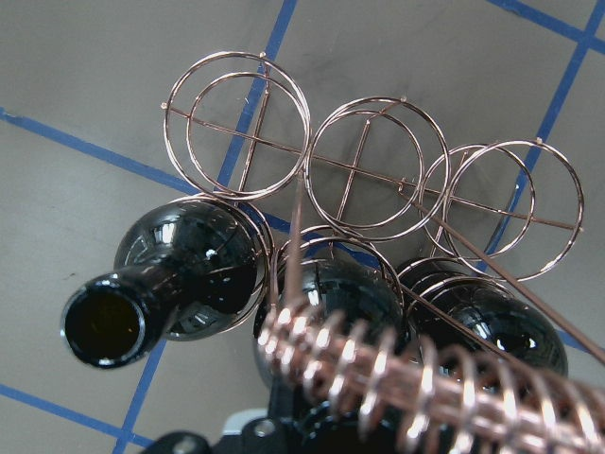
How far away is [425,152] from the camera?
37.0cm

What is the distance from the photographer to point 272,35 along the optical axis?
0.356 meters

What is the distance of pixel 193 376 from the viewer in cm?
39.9

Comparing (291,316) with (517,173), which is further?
(517,173)

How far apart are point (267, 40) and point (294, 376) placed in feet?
1.002

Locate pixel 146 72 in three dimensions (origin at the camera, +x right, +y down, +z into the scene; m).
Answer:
(-0.133, -0.125, 0.359)

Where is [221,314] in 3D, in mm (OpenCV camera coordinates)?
(-42, 44, 213)

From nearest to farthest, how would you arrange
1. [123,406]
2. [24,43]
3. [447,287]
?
[447,287]
[24,43]
[123,406]

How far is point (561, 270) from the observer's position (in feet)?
1.271

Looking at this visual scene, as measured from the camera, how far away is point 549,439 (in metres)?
0.099

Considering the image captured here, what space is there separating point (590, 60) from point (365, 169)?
0.680ft

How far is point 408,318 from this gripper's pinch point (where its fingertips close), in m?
0.131

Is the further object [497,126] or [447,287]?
[497,126]

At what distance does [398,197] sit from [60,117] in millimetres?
292

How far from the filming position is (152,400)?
1.319ft

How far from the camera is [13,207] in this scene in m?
0.374

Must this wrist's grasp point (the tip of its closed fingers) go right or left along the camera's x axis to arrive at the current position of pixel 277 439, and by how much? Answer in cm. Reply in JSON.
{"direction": "left", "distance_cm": 1.8}

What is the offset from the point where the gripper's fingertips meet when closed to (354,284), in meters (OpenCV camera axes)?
(0.011, -0.032, 0.045)

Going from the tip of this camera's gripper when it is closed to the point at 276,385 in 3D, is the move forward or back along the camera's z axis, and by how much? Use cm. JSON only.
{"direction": "back", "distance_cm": 2.1}

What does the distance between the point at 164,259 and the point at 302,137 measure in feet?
0.713

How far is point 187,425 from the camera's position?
40.6 centimetres

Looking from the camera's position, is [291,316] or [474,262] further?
[474,262]

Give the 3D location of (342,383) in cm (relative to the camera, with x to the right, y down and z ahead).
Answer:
(0.8, 3.6, 9.9)

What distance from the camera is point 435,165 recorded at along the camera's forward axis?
0.317 metres

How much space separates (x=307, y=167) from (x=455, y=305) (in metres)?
0.128

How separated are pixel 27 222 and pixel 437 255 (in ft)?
1.169

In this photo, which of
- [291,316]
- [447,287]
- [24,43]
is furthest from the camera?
[24,43]
